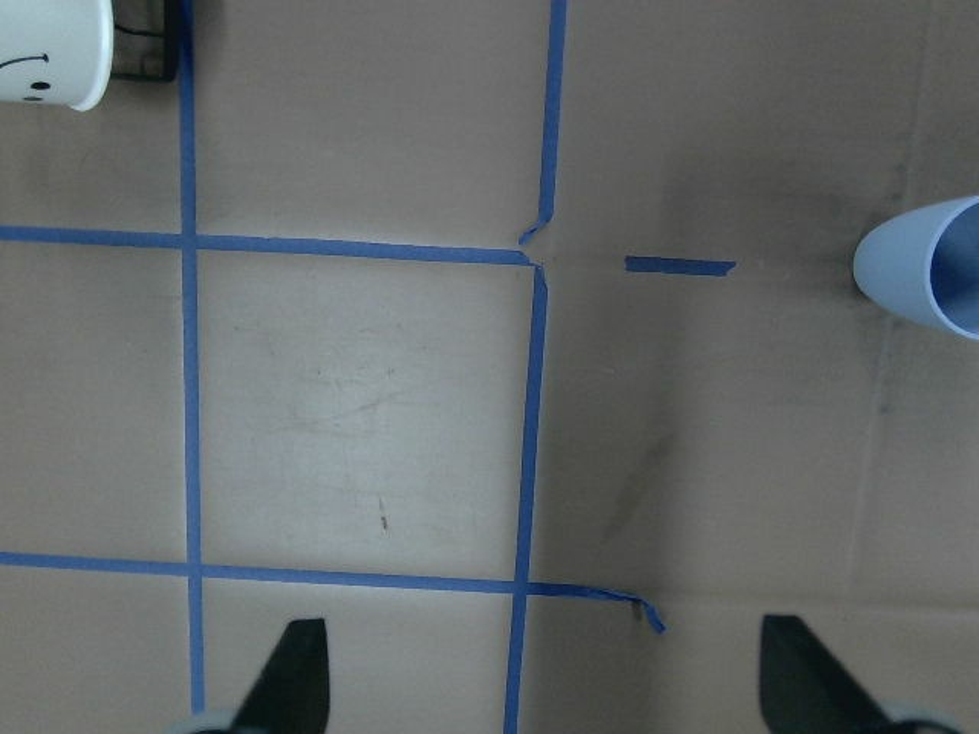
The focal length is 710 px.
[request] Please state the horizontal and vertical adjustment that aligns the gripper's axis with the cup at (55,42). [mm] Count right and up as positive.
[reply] -228, 198
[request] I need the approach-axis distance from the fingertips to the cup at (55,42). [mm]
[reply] 207
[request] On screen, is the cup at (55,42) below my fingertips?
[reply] no
